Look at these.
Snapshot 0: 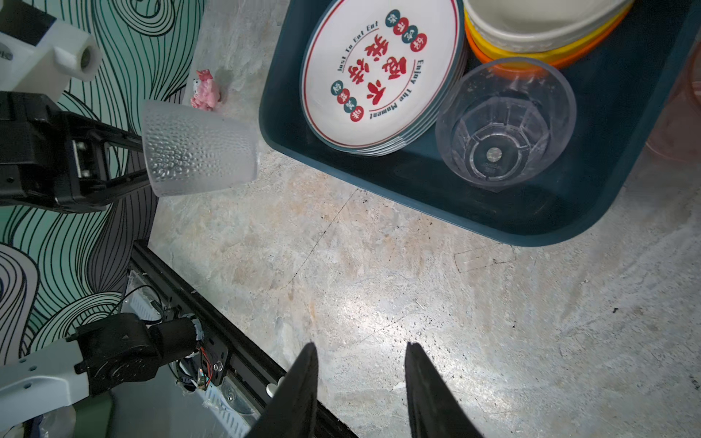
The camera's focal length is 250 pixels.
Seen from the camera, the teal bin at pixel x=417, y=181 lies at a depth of 11.1 inches.
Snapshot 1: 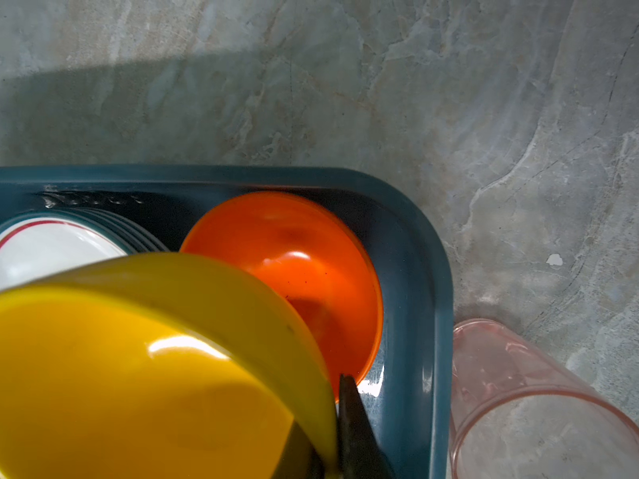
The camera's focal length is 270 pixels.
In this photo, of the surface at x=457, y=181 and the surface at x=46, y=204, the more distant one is the surface at x=46, y=204.
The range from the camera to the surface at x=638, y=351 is 6.3 inches.
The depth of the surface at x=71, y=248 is 7.5 inches.
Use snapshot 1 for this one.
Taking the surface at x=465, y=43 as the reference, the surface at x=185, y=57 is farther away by 1.4 inches.
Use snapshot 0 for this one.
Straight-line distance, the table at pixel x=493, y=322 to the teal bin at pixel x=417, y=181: 6.1 inches.
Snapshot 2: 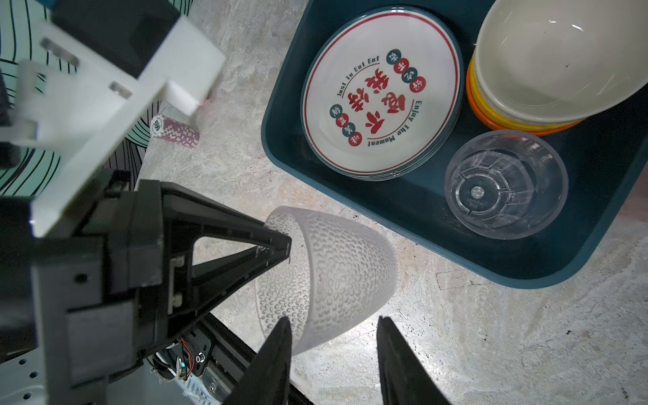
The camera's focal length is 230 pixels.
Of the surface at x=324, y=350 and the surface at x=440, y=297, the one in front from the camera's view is the surface at x=440, y=297.
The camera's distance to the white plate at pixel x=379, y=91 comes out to 11.5 inches.
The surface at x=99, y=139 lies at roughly 3.1 inches from the camera.
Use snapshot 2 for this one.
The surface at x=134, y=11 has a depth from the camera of 3.1 inches.
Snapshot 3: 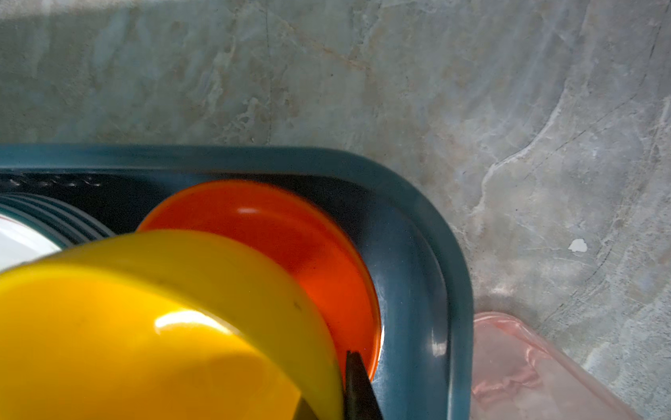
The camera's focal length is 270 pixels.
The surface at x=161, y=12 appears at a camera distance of 5.9 inches.
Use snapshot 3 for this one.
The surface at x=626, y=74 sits 5.0 inches from the camera.
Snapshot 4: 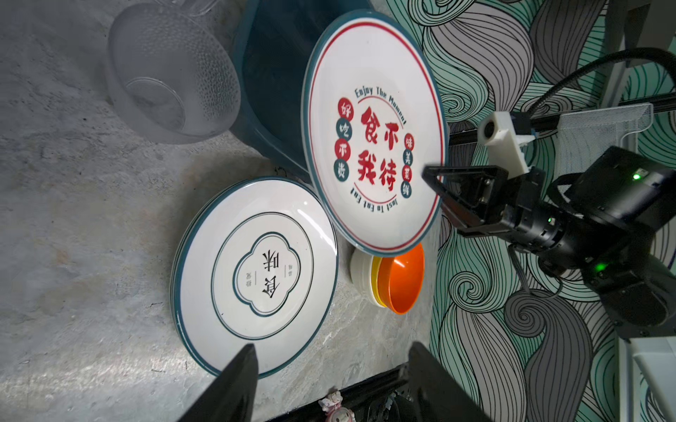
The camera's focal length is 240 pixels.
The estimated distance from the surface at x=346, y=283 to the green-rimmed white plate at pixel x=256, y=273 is 7.5 inches.
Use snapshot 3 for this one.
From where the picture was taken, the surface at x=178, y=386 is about 4.2 inches away.
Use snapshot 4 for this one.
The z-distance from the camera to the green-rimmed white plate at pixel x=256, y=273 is 10.4 inches.
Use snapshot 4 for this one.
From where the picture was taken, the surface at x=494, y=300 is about 28.1 inches away.
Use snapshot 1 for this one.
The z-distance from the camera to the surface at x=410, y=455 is 6.3 inches.
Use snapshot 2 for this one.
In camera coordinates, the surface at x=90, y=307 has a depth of 2.7 inches.
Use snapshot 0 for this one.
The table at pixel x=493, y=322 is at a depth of 9.5 inches.
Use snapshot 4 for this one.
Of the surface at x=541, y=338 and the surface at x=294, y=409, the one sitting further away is the surface at x=541, y=338.
